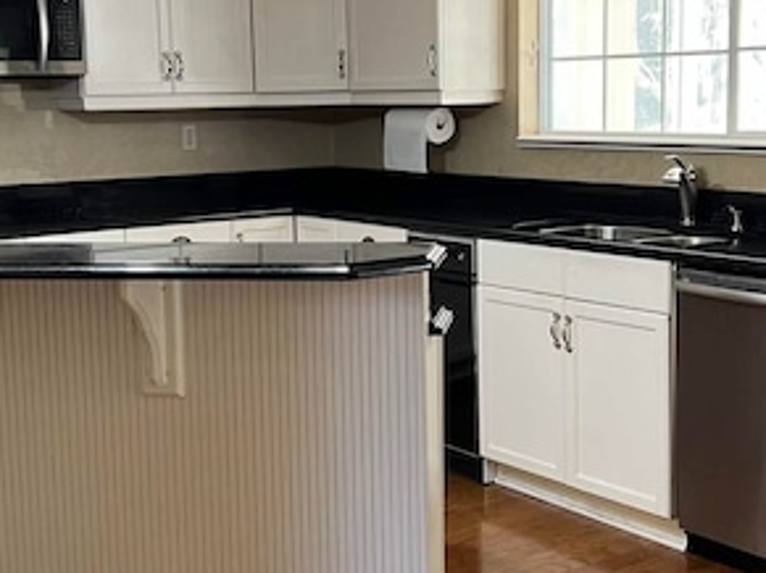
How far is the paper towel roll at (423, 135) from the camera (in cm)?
502.3
